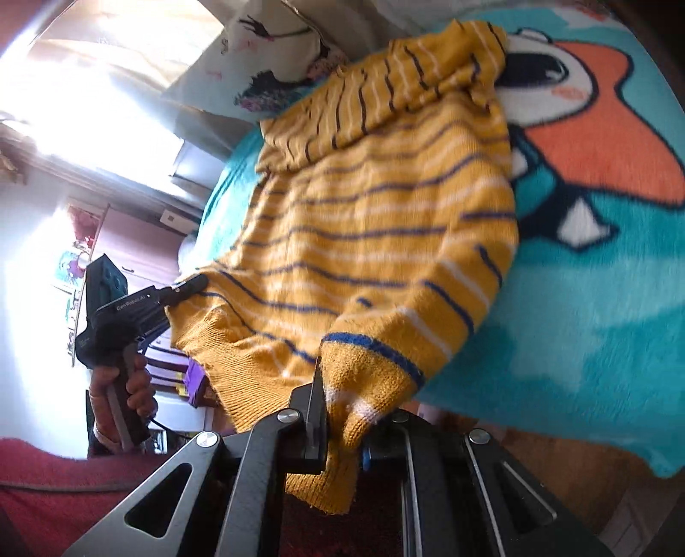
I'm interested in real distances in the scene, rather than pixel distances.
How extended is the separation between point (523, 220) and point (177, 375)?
2.23 metres

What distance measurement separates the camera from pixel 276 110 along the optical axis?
0.53 meters

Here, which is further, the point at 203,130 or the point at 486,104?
the point at 203,130

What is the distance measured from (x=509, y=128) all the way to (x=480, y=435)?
0.745ft

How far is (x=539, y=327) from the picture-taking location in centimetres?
12.0

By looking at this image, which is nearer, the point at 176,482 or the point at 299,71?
the point at 176,482

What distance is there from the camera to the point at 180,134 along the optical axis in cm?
61.4

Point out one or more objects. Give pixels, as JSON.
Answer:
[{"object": "bright window", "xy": [94, 102]}, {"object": "sweater", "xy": [377, 205]}, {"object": "blanket", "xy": [600, 309]}]

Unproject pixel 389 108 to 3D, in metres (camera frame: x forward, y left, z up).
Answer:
(0.218, -0.053, 0.190)

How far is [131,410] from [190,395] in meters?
1.73

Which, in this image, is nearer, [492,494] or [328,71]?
[492,494]

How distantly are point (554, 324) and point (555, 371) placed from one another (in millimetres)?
27

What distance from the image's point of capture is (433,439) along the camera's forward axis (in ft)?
0.22

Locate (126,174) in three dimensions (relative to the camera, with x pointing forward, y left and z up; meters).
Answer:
(0.860, 1.018, 0.573)

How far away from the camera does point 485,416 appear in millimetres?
127

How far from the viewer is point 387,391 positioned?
8.4 centimetres

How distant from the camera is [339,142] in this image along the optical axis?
0.899 feet

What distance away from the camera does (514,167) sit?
0.15m
